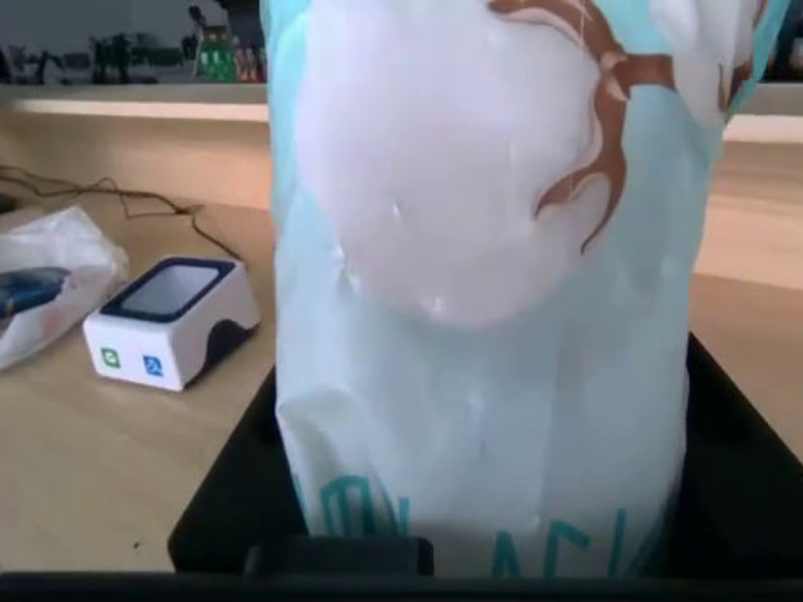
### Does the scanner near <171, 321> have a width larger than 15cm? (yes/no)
no

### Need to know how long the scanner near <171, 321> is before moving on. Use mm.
I'd put the scanner near <171, 321> at 140mm.

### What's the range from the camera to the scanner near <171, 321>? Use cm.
The depth is 40.8cm.

